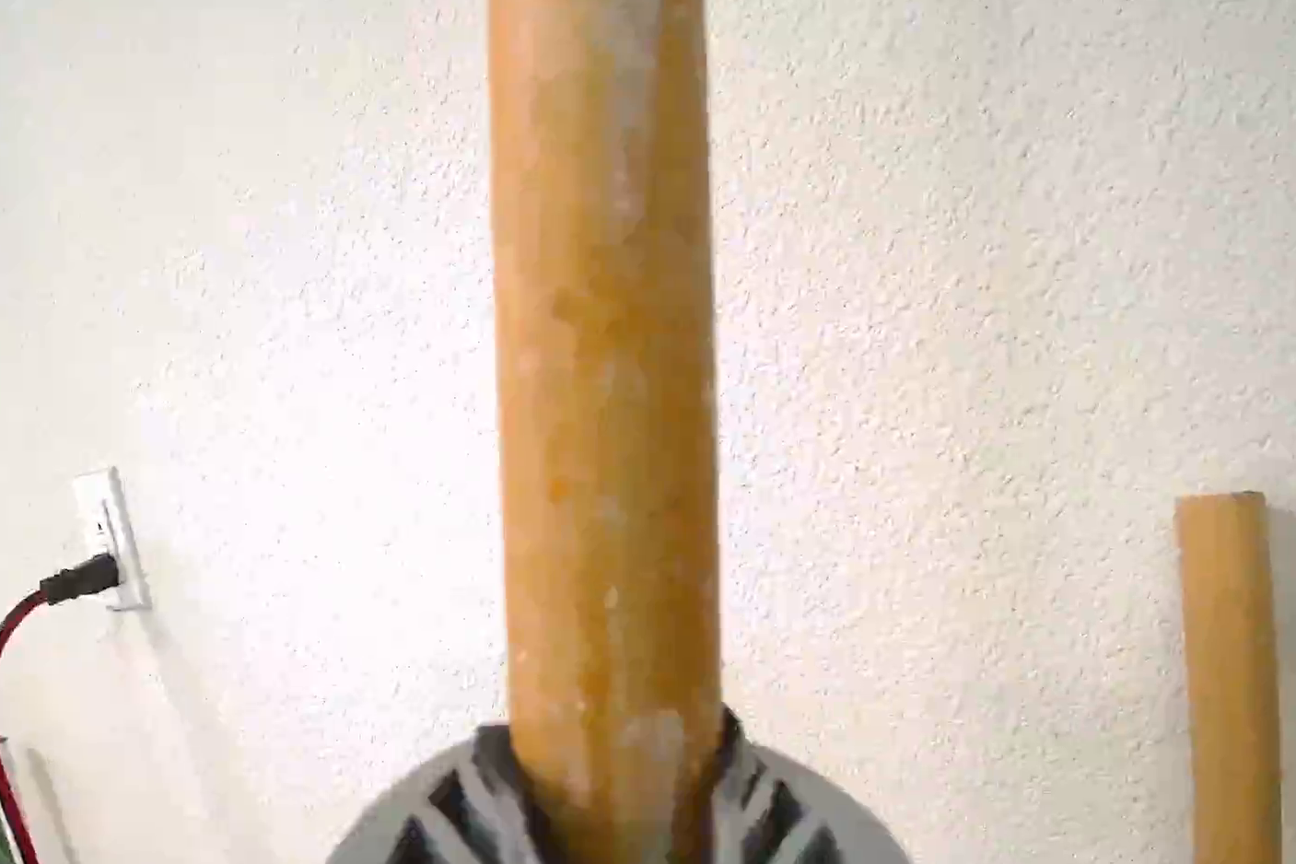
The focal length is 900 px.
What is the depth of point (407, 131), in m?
0.464
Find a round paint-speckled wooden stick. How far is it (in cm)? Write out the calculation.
Position in the image: (603, 236)
Edge pixels: (496, 413), (715, 406)
Size in the image = sqrt((715 - 496)**2 + (413 - 406)**2) = 219 px
Physical size ~ 2.3 cm
Depth = focal length * physical size / size in the image = 900 * 2.3 / 219 = 9.5 cm
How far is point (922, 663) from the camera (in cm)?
38.0
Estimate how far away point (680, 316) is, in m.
0.092
